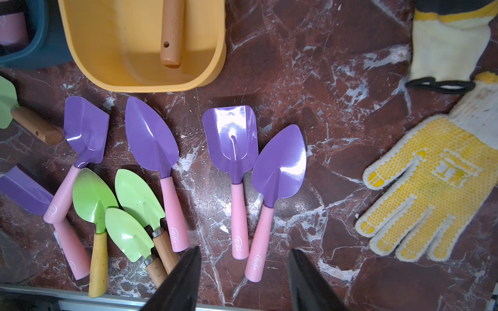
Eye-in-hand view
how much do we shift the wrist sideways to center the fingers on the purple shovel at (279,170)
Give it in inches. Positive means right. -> +1.9
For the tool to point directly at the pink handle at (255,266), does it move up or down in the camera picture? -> down
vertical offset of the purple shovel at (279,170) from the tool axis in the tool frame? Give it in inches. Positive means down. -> +1.5
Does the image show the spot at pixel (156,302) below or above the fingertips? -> below
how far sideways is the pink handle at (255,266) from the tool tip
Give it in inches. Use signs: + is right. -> +0.6
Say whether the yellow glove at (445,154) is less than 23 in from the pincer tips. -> yes
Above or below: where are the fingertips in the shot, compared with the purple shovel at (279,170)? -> below
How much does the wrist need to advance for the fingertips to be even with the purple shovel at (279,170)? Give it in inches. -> 5.9
